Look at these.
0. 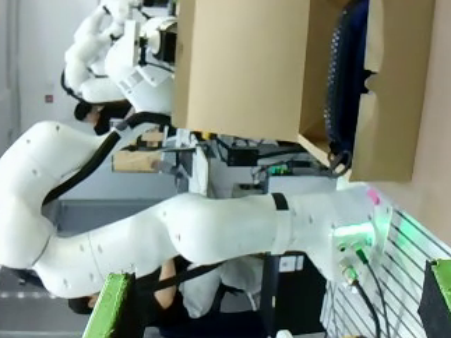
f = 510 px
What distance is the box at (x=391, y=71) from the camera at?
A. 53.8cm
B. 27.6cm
A

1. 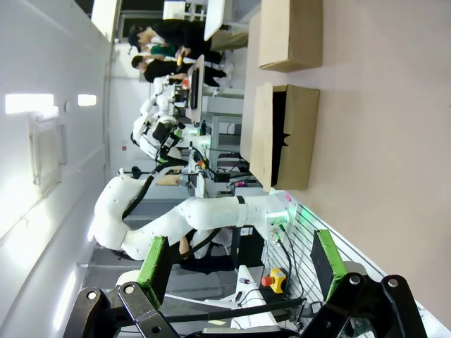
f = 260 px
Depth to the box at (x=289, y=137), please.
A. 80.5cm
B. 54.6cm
B

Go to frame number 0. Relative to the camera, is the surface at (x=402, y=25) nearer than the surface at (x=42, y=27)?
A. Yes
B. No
A

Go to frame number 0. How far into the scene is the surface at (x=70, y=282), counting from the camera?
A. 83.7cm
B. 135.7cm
A

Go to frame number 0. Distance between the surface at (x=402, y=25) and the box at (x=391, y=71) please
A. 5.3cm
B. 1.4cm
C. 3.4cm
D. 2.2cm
A

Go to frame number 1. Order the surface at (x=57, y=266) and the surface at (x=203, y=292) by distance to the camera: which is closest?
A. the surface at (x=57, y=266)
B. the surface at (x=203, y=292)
A

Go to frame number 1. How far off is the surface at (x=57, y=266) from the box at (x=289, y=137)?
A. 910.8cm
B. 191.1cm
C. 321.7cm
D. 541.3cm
C

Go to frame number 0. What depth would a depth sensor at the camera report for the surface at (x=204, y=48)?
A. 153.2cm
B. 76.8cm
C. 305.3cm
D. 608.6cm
B

